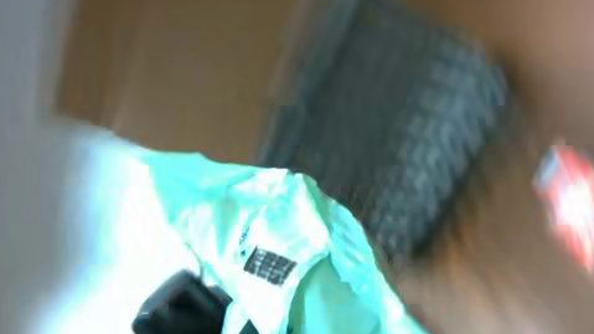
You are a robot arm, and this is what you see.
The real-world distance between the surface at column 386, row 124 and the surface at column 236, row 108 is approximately 19.7 in.
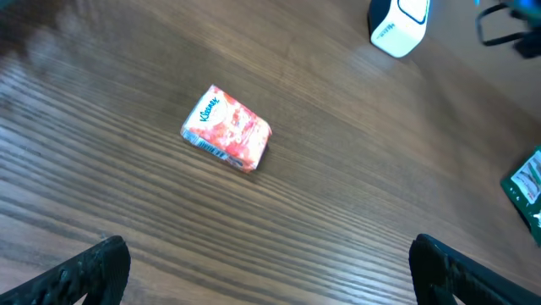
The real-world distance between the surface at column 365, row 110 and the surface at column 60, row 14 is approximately 14.6 in.
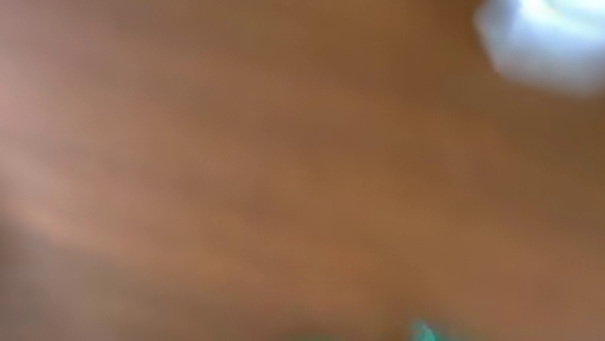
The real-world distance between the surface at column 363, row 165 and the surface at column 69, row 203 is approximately 7.2 in.
